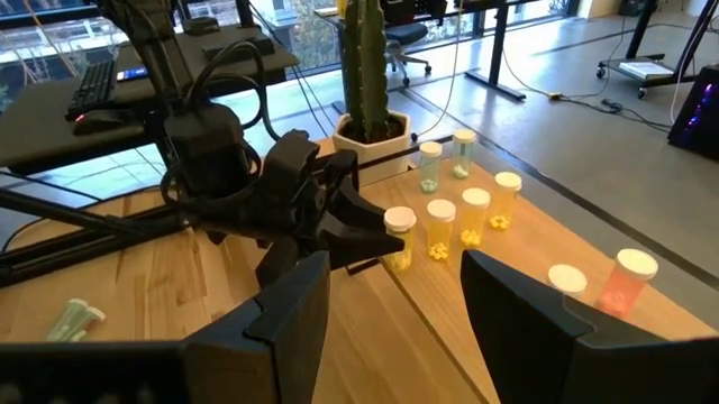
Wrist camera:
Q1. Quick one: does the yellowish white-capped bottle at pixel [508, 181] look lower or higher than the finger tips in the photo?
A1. Higher.

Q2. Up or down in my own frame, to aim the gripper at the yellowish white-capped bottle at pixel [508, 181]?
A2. Down.

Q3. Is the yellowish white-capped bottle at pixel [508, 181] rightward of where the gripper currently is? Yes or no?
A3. Yes.

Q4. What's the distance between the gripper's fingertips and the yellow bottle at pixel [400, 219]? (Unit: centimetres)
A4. About 23.6 cm.

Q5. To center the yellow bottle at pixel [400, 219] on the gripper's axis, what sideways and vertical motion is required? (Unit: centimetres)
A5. Right: 2.1 cm / down: 8.1 cm.

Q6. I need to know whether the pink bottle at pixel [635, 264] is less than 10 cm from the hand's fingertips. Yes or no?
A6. No.

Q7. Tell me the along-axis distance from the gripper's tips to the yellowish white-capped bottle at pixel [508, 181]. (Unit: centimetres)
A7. About 26.0 cm.

